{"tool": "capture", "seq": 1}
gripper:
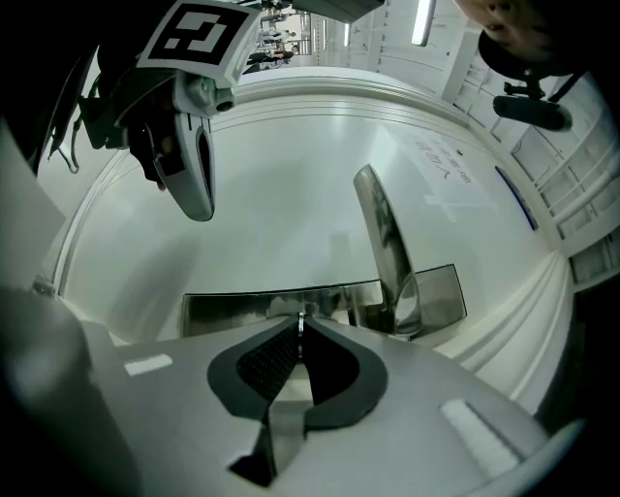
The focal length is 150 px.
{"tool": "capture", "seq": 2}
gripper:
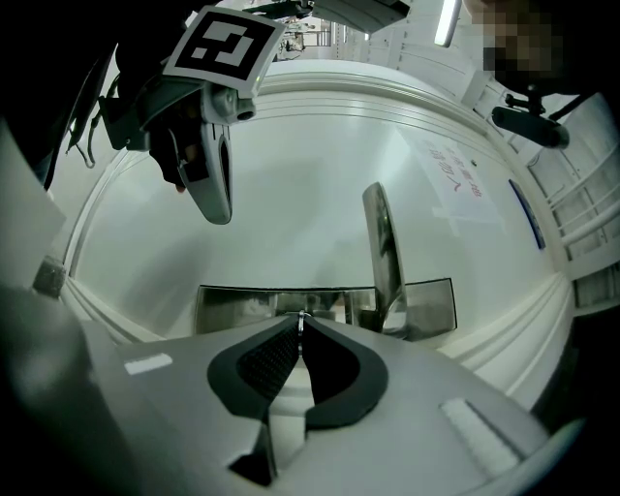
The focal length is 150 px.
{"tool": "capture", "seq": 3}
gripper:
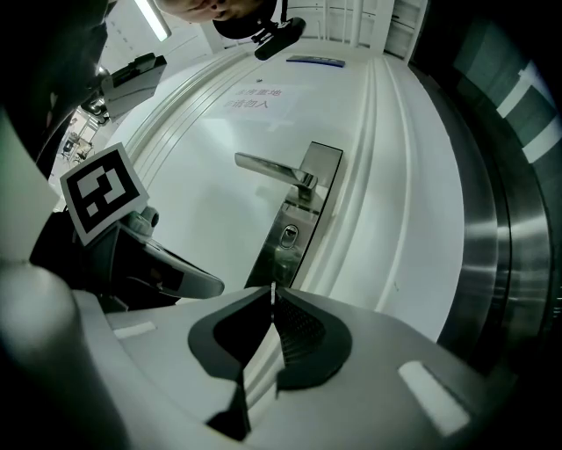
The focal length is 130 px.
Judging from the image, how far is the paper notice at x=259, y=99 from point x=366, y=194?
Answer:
43.1 cm
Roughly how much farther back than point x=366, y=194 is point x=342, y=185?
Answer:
3.9 cm
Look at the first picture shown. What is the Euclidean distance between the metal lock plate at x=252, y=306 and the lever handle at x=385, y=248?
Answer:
13.2 cm
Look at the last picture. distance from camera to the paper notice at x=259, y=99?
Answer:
33.5 cm
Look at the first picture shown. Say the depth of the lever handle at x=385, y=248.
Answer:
9.5 cm
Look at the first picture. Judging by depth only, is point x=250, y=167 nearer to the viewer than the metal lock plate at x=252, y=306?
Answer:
no
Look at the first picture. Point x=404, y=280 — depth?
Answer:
7.9 cm
